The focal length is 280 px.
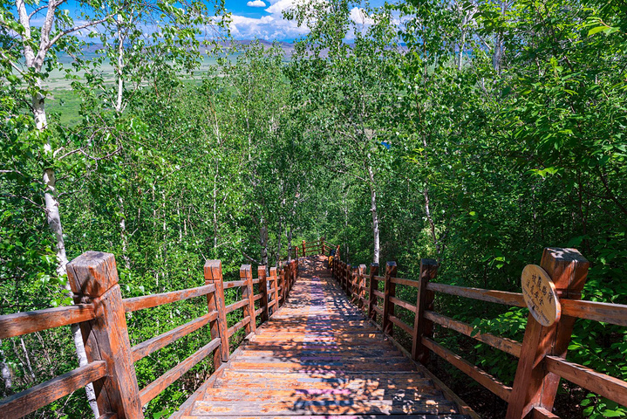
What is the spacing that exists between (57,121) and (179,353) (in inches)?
300

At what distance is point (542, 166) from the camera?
2969 millimetres

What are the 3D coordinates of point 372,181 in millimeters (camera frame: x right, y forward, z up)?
(2600, 12188, 1242)

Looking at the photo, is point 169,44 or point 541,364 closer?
point 541,364

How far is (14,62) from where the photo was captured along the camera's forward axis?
4.29 meters

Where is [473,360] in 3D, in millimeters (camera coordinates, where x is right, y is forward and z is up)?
(3247, 5625, -3044)

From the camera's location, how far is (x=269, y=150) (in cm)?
1466

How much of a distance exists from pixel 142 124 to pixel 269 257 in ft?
72.0

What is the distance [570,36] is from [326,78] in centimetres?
933

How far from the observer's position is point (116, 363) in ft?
5.67

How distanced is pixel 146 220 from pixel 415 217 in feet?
50.4

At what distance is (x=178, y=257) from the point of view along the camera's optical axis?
28.3 ft

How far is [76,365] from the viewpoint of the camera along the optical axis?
758 cm

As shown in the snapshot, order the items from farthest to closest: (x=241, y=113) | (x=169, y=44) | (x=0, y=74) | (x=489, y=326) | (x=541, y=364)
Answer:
(x=241, y=113), (x=169, y=44), (x=0, y=74), (x=489, y=326), (x=541, y=364)

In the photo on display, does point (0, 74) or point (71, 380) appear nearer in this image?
point (71, 380)

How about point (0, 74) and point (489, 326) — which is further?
point (0, 74)

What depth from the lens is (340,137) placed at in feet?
42.3

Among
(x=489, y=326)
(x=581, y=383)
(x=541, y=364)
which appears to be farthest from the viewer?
(x=489, y=326)

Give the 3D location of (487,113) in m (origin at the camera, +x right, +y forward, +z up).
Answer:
(2.96, 4.74, 1.64)

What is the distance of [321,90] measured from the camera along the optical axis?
1099 centimetres

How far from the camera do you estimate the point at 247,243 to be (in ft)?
44.7

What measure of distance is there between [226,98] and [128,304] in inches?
524

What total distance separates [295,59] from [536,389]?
45.0 ft
